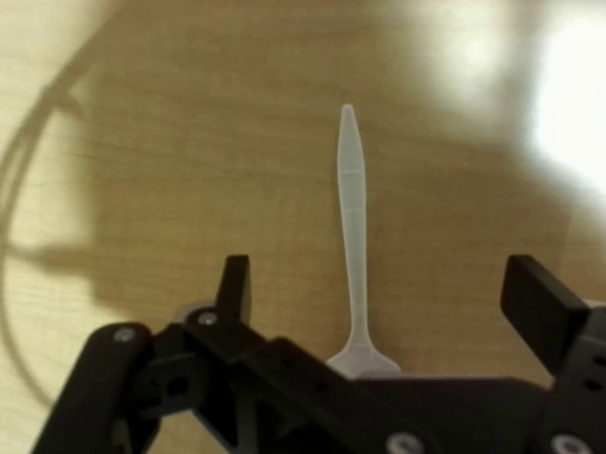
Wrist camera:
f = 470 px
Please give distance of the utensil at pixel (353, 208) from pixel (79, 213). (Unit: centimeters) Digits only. 13
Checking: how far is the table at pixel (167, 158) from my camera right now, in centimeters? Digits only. 21
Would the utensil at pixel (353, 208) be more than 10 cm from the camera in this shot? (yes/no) Yes
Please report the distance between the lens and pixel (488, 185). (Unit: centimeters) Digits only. 18
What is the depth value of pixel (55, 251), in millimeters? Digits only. 221
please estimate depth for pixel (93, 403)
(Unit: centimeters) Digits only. 9
